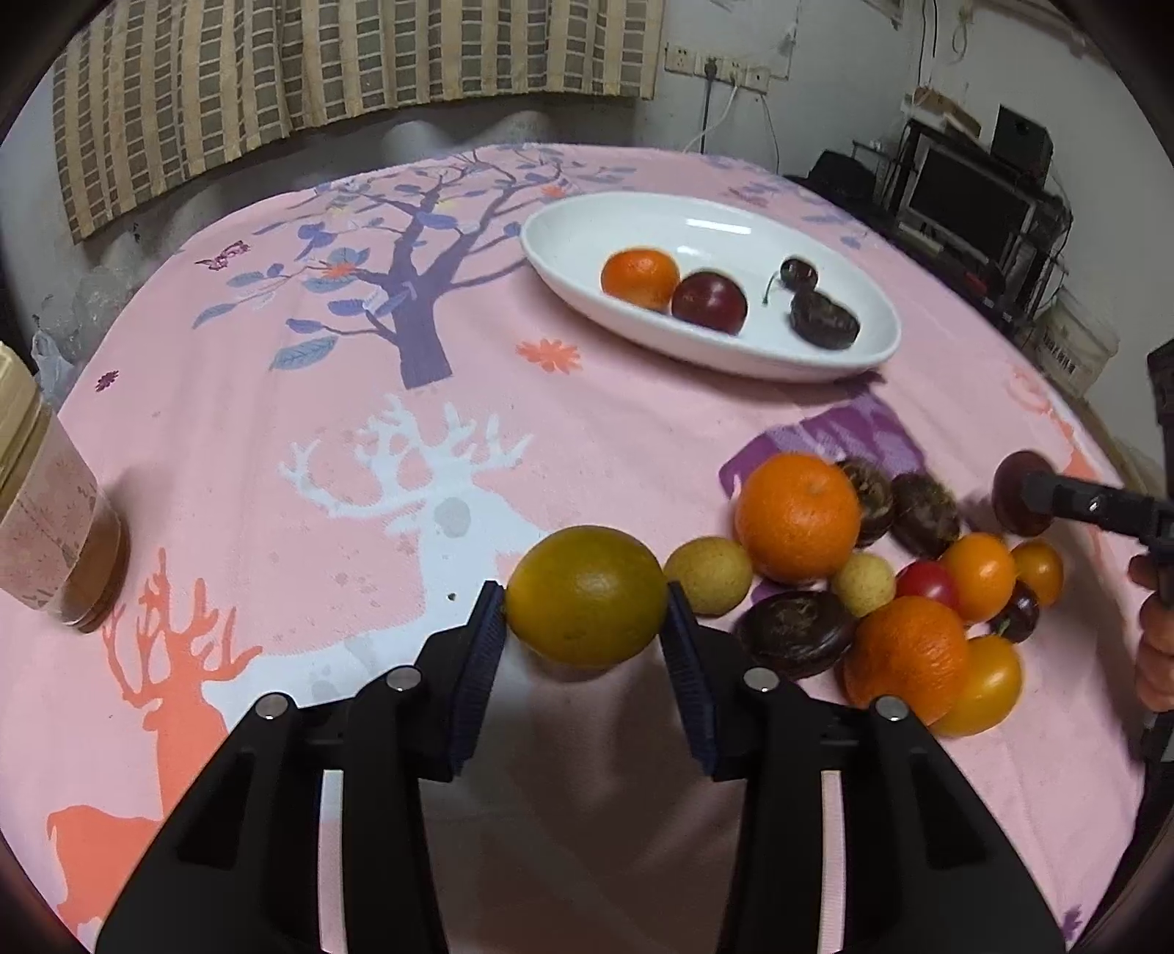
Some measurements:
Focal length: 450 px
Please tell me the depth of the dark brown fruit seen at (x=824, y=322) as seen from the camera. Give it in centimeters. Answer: 22.6
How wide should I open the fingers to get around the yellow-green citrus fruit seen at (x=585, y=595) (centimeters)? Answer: 3.9
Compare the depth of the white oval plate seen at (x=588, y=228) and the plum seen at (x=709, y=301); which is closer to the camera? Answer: plum
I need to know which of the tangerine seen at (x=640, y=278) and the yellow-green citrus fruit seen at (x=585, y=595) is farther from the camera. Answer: tangerine
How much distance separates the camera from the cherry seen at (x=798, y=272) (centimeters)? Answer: 27.2
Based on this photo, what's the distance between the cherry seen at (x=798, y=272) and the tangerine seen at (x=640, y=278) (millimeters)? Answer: 146
